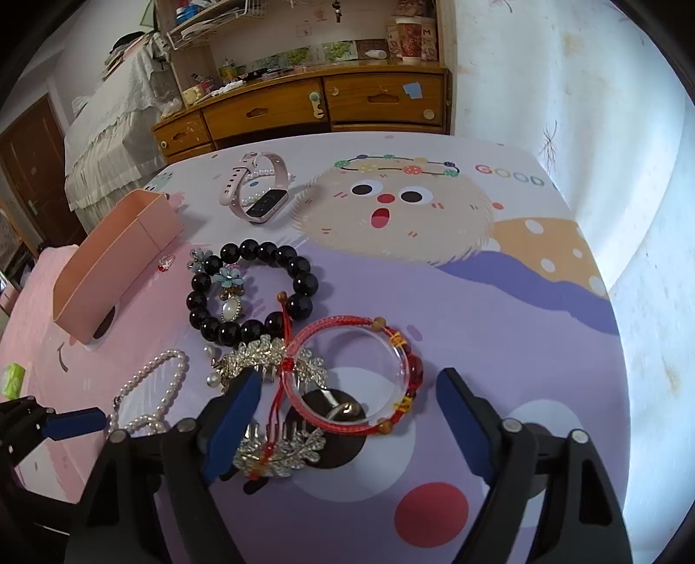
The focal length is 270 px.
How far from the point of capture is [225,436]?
7.1 cm

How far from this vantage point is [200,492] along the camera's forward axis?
0.138ft

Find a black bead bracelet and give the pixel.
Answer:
[252,295]

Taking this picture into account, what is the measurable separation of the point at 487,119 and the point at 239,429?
0.456 meters

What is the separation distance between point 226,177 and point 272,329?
26.1 centimetres

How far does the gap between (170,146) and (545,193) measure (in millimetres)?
1293

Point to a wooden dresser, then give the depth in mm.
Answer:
[313, 104], 631 mm

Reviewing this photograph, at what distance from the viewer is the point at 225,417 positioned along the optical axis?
0.240 feet

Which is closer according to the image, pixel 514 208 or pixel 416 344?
pixel 416 344

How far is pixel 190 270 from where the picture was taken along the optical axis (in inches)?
7.33

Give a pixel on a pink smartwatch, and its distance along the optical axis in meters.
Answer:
[261,195], 0.241 meters

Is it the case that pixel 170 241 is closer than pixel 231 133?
Yes

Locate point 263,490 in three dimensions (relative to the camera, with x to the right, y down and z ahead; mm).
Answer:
(-41, 92, 98)

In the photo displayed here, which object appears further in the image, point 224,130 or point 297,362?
point 224,130

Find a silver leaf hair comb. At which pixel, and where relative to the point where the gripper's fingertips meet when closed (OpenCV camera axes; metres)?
[265,360], offset (-0.044, -0.004, 0.002)

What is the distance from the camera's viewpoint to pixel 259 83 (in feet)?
1.915

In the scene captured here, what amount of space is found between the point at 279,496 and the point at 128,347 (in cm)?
16.5

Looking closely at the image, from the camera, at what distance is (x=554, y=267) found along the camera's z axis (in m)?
0.149

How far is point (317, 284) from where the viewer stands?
0.157 m

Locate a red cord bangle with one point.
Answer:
[352,378]

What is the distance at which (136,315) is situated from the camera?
0.175 meters

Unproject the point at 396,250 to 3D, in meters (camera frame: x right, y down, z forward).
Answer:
(0.032, -0.033, 0.174)
